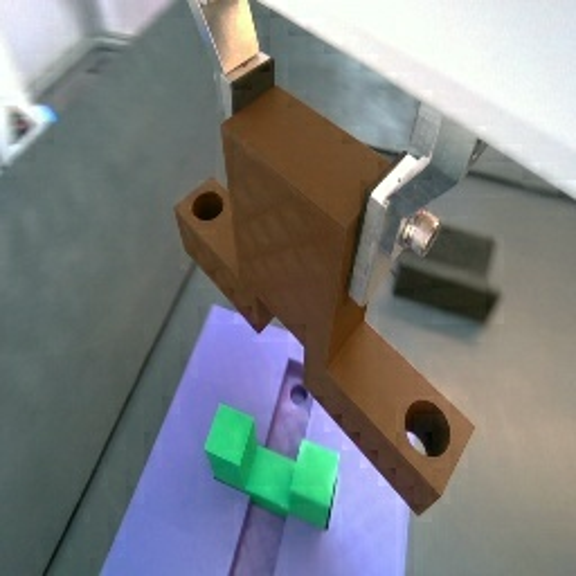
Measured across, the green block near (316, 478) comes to 2.9 centimeters.
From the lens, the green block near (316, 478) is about 26.0 centimeters away.
